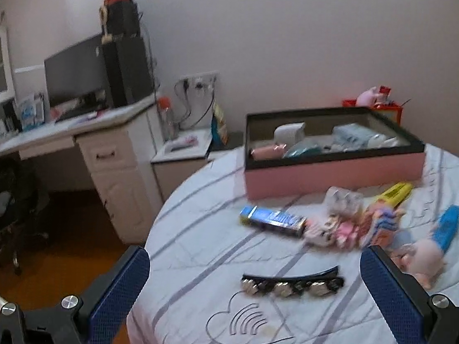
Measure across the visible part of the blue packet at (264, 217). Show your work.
True span: about 8.1 cm
Edge pixels: (240, 211), (305, 229)
Span in pixels = sqrt((305 - 240)^2 + (229 - 211)^2) = 67 px
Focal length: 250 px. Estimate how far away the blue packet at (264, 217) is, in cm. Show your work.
Depth = focal length * true span / span in pixels = 250 * 8.1 / 67 = 30.2 cm
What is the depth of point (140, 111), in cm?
116.8
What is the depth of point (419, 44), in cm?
127.0
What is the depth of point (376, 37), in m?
1.28
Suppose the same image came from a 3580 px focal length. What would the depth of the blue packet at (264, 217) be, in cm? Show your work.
Depth = focal length * true span / span in pixels = 3580 * 8.1 / 67 = 432.8 cm
